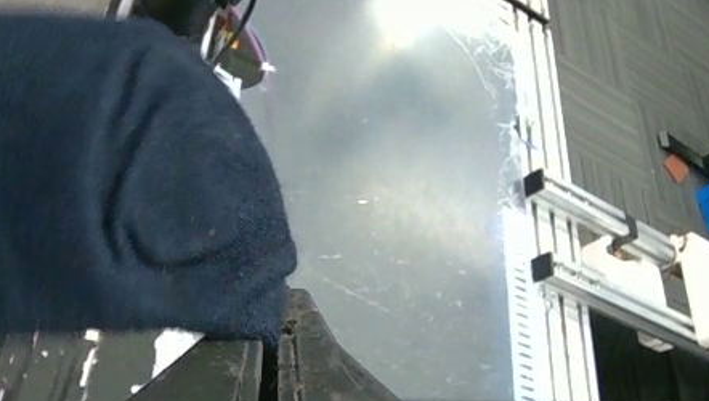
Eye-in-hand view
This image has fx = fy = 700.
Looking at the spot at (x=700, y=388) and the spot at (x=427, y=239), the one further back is the spot at (x=700, y=388).
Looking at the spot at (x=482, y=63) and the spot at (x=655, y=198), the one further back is the spot at (x=655, y=198).
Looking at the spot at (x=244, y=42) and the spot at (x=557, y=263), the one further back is the spot at (x=557, y=263).
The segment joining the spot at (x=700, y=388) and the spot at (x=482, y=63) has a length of 546 mm.
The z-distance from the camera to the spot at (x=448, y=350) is 662 mm.
